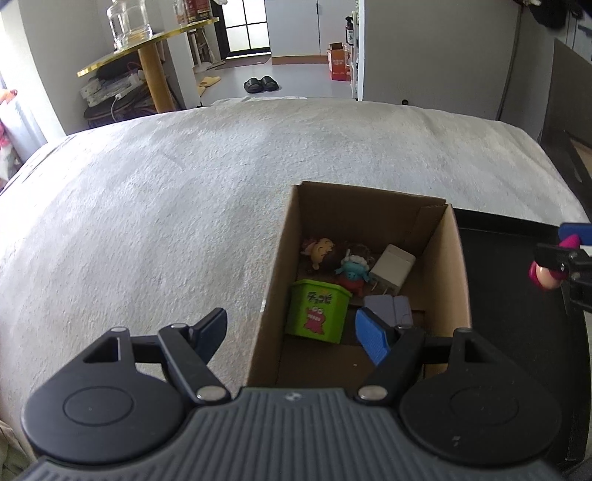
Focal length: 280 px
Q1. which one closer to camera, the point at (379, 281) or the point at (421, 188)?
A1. the point at (379, 281)

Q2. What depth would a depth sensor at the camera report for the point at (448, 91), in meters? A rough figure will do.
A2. 1.26 m

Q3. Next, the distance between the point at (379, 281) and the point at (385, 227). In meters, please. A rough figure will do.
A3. 0.06 m

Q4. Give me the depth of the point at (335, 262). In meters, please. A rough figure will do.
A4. 0.29 m

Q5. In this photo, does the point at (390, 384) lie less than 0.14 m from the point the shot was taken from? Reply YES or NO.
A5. YES

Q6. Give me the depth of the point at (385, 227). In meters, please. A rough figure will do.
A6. 0.28 m

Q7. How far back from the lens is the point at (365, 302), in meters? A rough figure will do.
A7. 0.24 m

